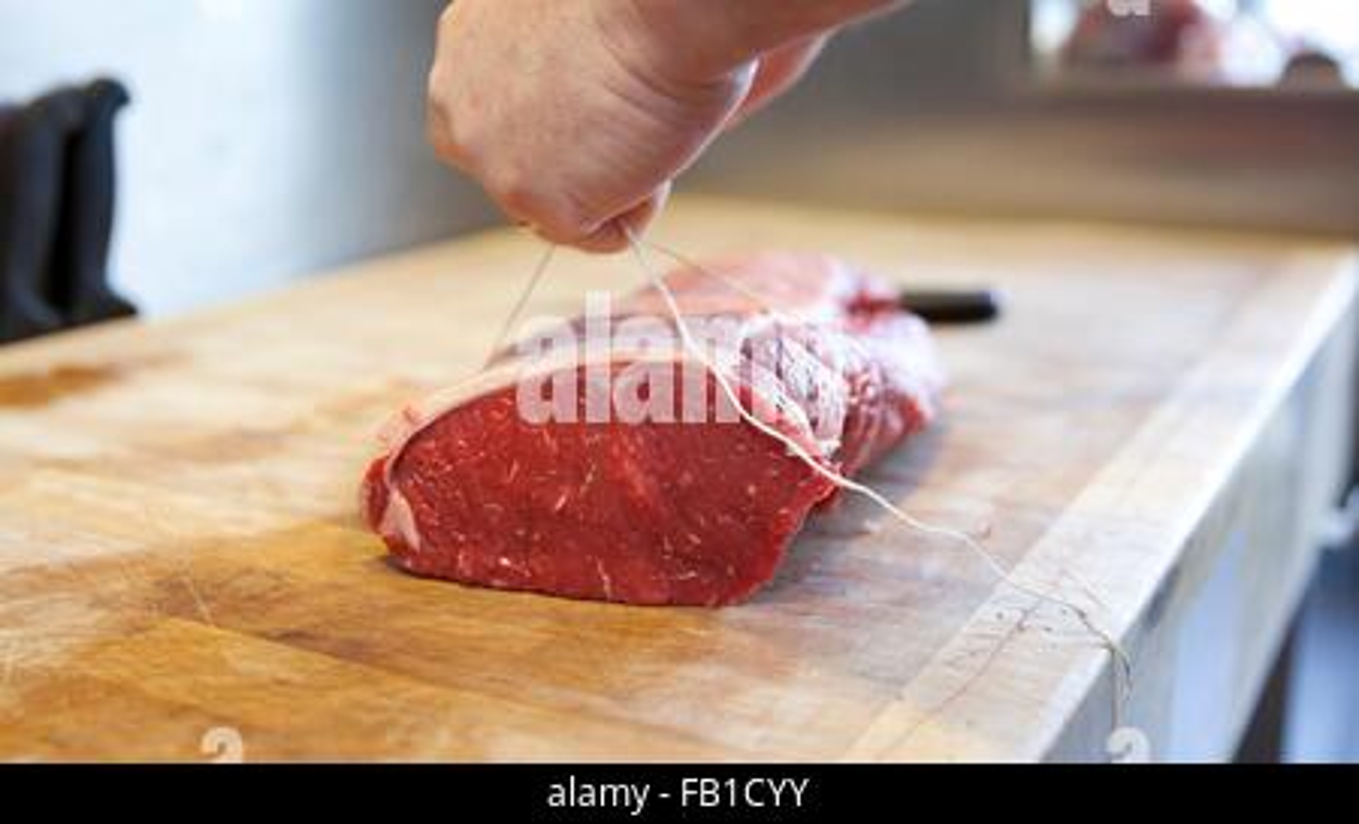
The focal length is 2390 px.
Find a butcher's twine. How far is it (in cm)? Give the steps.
Location: (810, 460)
Edge pixels: (551, 249), (1130, 671)
Span in the image = √((1130 − 551)² + (671 − 249)²) = 716 px
Actual span ≈ 25.4 cm
Distance from the camera = focal length × actual span ÷ span in the image = 2390 × 25.4 ÷ 716 = 84.8 cm
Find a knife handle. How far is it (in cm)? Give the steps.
Location: (952, 306)
Edge pixels: (901, 303), (1001, 309)
Span in the image = √((1001 − 901)² + (309 − 303)²) = 100 px
Actual span ≈ 5.7 cm
Distance from the camera = focal length × actual span ÷ span in the image = 2390 × 5.7 ÷ 100 = 136.2 cm
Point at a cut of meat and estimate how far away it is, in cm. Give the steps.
Location: (659, 436)
Edge pixels: (382, 532), (925, 345)
Span in the image = √((925 − 382)² + (532 − 345)²) = 574 px
Actual span ≈ 21.9 cm
Distance from the camera = focal length × actual span ÷ span in the image = 2390 × 21.9 ÷ 574 = 91.2 cm
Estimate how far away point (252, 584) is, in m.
0.903
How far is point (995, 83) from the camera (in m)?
1.824
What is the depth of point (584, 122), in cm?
84.3
